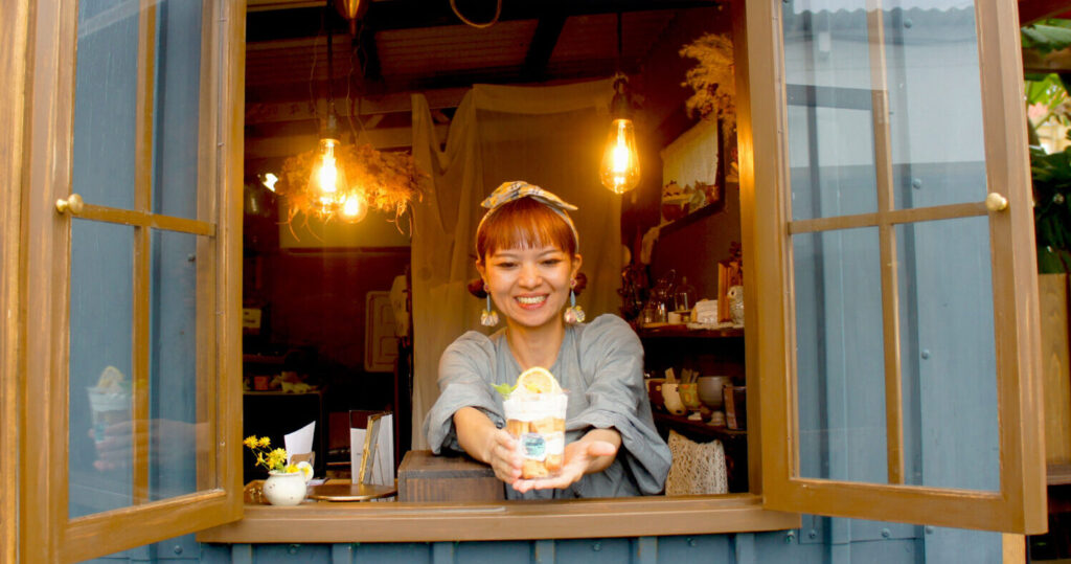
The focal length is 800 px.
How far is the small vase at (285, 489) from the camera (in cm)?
234.4
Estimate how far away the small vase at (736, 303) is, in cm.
359.8
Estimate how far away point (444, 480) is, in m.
2.354
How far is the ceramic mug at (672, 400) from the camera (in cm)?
414.5
